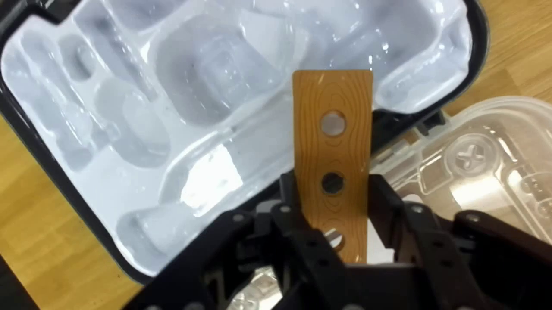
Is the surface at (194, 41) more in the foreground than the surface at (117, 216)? yes
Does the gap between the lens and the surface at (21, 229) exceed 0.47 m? no
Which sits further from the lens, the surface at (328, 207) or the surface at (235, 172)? the surface at (235, 172)
